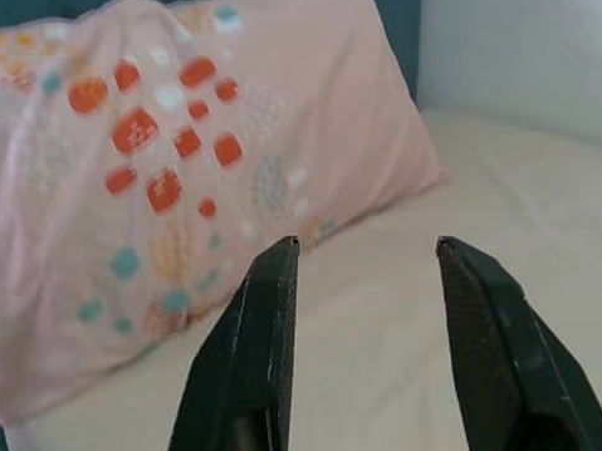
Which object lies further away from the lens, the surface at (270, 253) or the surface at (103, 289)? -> The surface at (103, 289) is further away.
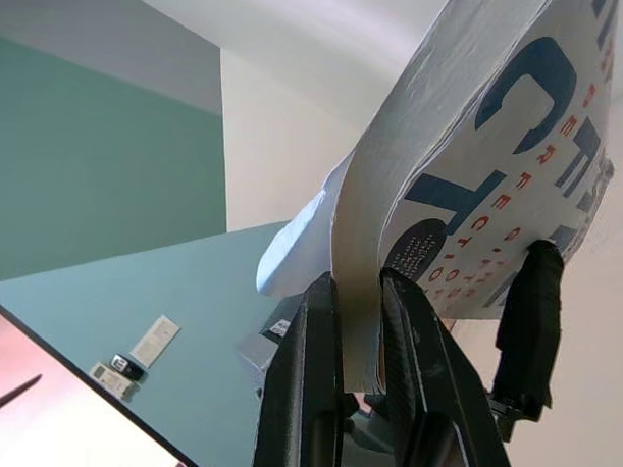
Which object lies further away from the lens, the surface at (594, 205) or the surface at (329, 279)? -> The surface at (594, 205) is further away.
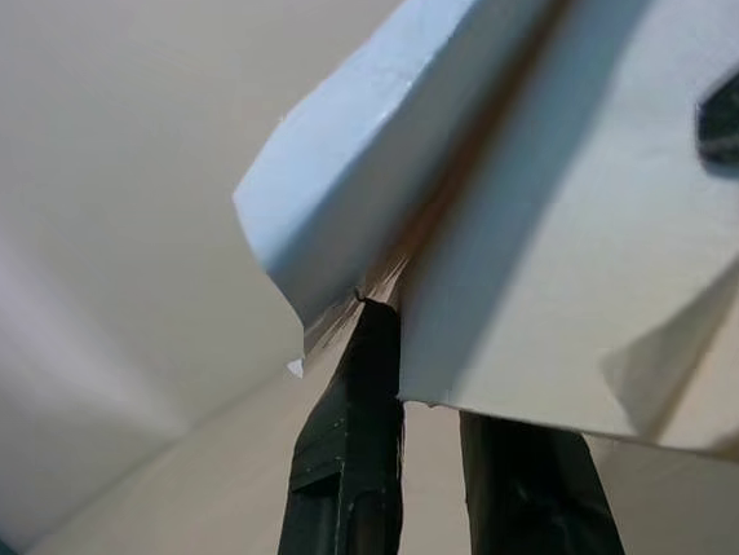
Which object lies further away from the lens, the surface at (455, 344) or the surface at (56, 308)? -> The surface at (56, 308) is further away.
